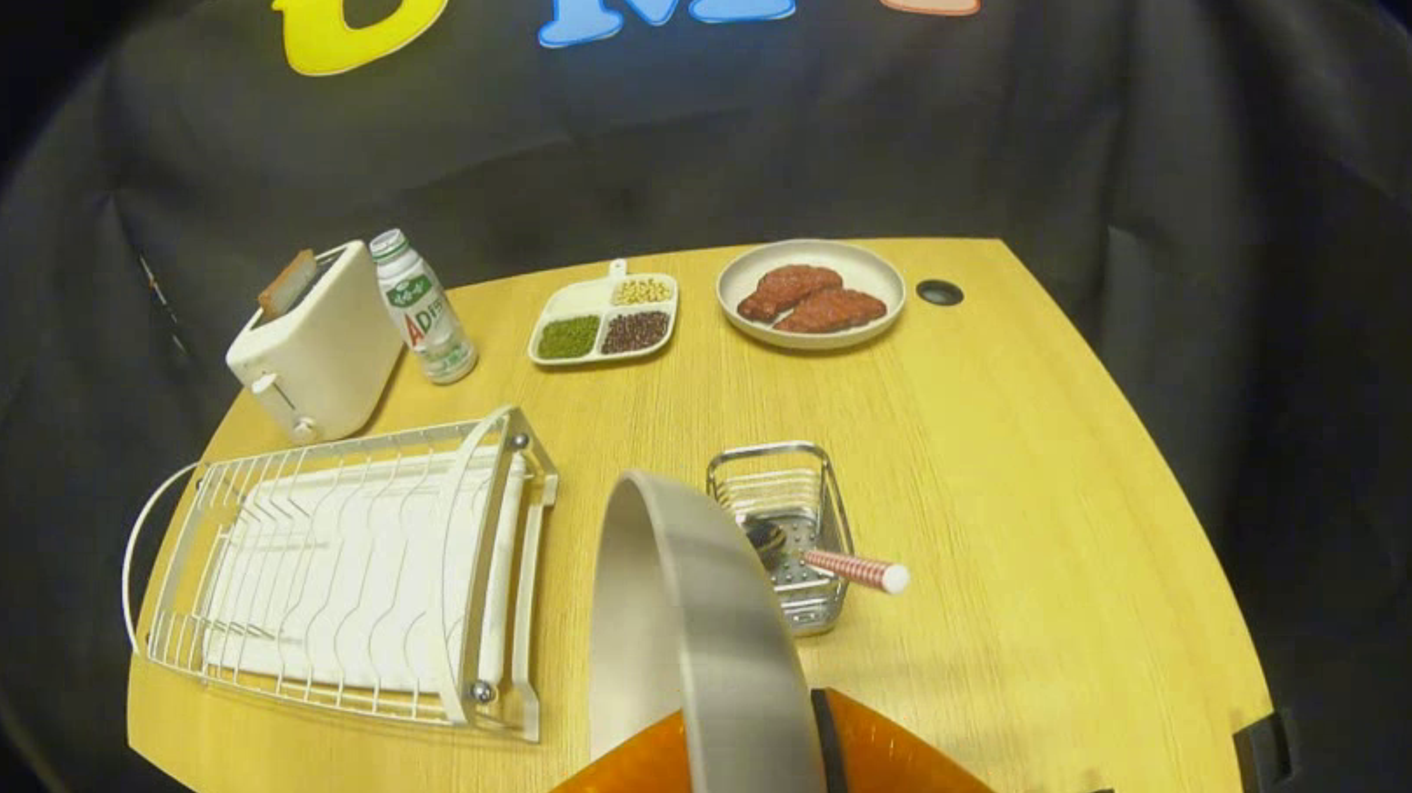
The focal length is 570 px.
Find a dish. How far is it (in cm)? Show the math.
Position in the image: (869, 276)
Opposite edges: (719, 295), (906, 295)
Size in pixels = 906 - 719 = 187 px
Actual size ≈ 20.3 cm
Distance from the camera = focal length * actual size / size in pixels = 570 * 20.3 / 187 = 61.9 cm
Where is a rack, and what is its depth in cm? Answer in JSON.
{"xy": [348, 596], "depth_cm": 36.9}
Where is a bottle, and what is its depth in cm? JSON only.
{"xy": [425, 317], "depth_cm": 47.4}
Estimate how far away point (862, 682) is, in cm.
33.0
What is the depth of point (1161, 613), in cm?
33.9
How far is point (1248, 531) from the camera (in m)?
0.753
